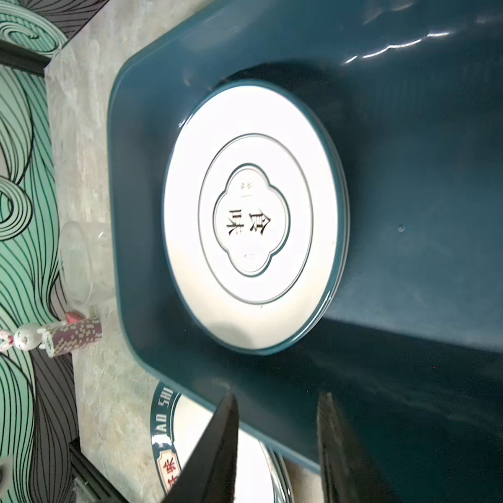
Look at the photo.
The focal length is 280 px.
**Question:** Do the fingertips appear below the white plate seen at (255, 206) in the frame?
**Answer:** yes

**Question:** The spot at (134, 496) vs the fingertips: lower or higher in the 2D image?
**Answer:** lower

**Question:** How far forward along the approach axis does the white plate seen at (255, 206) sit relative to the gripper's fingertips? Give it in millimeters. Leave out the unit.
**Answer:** 156

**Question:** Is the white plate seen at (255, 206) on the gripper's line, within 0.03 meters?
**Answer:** yes

